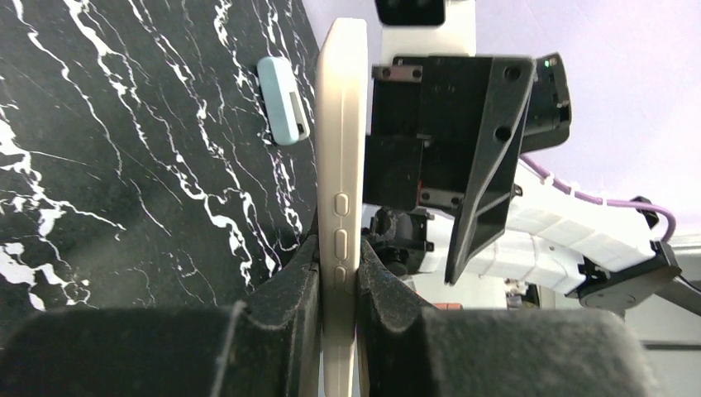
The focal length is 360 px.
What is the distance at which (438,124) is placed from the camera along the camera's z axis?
0.217m

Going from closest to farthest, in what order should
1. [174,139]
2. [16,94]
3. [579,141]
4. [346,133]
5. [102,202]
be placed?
[346,133] → [16,94] → [102,202] → [174,139] → [579,141]

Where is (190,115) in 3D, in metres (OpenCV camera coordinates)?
(-0.141, -0.079, 0.326)

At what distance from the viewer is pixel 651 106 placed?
55.7cm

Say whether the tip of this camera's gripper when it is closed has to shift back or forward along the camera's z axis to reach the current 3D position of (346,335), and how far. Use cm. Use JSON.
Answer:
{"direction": "back", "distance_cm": 2.8}

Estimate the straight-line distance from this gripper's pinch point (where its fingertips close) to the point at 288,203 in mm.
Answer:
316

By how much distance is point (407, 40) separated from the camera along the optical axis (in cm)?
22.4

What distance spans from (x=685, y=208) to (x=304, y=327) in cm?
83.5

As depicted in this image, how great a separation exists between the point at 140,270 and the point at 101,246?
3.4cm

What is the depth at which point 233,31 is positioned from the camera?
40.0cm

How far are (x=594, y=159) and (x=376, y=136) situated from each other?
578mm

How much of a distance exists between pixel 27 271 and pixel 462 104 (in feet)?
0.873

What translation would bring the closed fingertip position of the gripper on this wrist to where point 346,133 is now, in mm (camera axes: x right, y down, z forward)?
(3, -35, -58)

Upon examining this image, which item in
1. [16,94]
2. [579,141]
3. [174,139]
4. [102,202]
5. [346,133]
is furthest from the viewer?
[579,141]

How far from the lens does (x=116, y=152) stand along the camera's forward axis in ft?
0.843

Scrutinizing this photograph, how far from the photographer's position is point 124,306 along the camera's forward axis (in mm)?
247

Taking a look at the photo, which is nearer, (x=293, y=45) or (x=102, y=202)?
(x=102, y=202)

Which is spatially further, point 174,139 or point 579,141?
point 579,141

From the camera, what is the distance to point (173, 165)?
0.300 metres

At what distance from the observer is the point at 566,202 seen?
358mm

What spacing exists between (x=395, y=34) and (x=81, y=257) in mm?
246

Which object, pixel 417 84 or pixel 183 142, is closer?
pixel 417 84

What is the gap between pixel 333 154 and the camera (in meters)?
0.094

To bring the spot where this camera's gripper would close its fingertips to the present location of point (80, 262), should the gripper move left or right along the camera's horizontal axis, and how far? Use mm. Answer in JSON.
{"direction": "left", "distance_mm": 165}

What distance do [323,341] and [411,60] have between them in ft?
0.577

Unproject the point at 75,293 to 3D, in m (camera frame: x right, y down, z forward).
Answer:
(-0.167, 0.057, 0.220)

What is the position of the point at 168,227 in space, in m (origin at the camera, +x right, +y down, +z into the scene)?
(-0.143, 0.020, 0.289)
